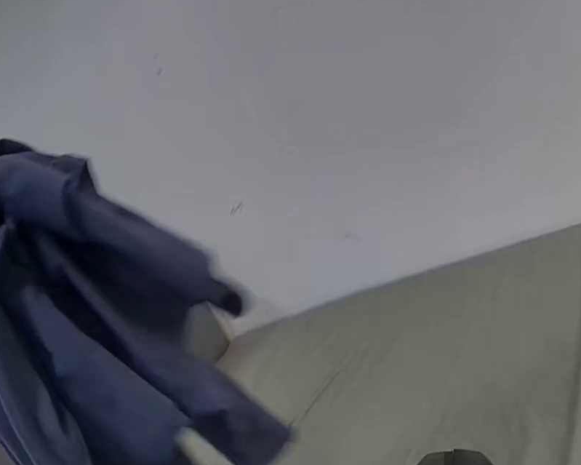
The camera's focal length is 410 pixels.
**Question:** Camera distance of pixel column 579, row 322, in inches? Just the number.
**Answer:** 20.8

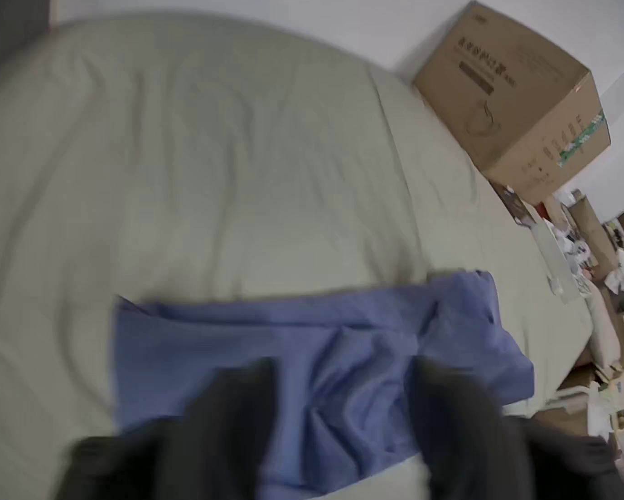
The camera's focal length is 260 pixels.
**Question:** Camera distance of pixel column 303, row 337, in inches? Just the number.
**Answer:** 7.8

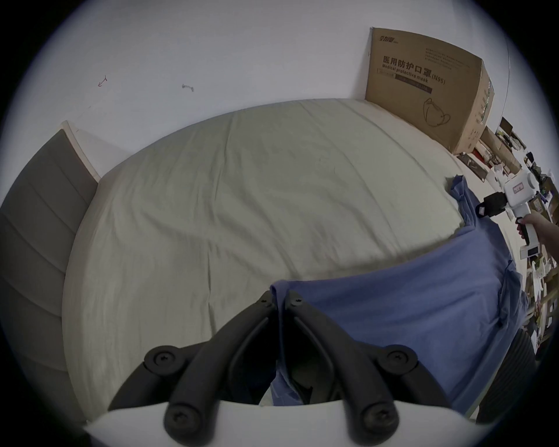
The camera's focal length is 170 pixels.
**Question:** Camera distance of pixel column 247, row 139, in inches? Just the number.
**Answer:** 15.5

